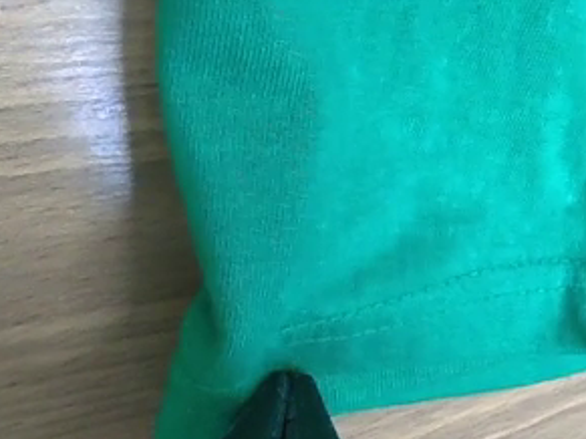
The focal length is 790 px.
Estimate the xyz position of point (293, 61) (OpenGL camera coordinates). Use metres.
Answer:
(0.000, 0.024, -0.125)

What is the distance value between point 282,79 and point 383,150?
2.5cm

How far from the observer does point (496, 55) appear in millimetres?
144

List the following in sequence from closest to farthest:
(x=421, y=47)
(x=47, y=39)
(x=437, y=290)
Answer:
(x=47, y=39), (x=421, y=47), (x=437, y=290)

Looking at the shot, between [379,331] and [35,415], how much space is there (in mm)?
65

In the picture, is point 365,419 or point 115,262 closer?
point 115,262

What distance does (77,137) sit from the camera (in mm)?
117

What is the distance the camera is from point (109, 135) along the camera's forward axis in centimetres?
11.9

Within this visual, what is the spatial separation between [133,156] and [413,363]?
7.4cm

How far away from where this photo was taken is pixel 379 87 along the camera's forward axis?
13.6 centimetres

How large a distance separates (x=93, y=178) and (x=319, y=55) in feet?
0.131

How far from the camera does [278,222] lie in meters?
0.134

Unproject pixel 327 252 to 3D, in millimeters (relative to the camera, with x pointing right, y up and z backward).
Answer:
(6, -6, -142)

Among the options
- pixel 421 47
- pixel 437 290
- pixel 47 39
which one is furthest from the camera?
pixel 437 290

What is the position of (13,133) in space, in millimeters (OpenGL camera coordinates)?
(-39, 12, -112)

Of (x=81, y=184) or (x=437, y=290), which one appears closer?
(x=81, y=184)

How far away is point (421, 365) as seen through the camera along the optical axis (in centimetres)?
16.2

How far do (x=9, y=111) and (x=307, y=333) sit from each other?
0.214 ft

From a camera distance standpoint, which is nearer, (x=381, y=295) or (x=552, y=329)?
(x=381, y=295)

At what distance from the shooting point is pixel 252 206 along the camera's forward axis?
13.0cm

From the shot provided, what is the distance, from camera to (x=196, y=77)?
4.72 inches

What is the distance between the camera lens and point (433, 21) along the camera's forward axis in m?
0.136
